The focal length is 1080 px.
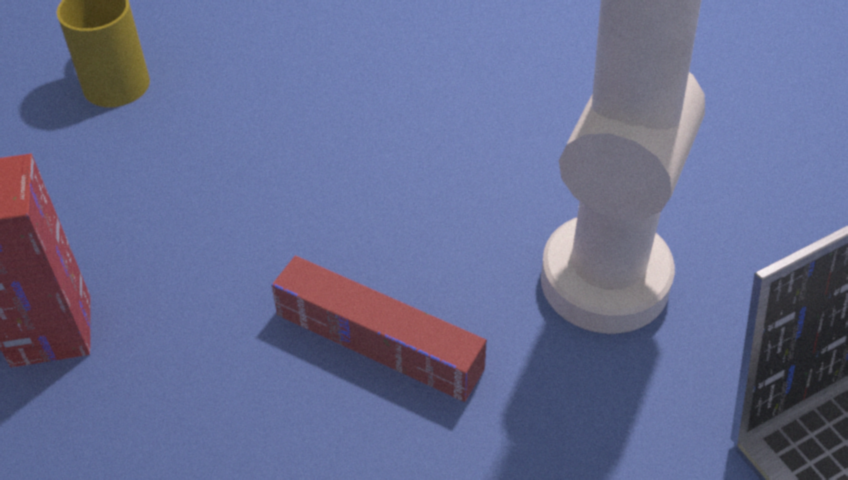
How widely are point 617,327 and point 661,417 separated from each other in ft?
0.29

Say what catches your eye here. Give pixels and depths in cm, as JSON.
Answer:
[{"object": "box", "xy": [37, 273], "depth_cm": 86.1}]

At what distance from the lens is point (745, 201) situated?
3.491 feet

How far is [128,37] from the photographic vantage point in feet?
3.65

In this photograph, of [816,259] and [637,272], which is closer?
[816,259]

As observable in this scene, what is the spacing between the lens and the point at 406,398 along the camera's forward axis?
36.39 inches

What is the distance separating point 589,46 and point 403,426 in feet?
1.72

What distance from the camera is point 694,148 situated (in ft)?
3.65

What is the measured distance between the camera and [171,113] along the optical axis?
3.776 ft

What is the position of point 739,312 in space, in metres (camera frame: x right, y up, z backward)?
(0.285, -0.066, -0.979)

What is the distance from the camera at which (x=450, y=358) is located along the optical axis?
894 millimetres

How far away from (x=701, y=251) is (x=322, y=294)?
0.36m

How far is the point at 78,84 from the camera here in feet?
3.88

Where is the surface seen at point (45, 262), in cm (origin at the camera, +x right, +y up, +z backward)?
(-29.8, -1.8, -85.3)

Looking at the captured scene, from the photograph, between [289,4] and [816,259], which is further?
[289,4]

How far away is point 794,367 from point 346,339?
14.65 inches

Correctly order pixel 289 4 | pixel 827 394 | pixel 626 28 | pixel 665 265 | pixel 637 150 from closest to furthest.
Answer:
pixel 626 28, pixel 637 150, pixel 827 394, pixel 665 265, pixel 289 4

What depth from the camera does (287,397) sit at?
36.46 inches
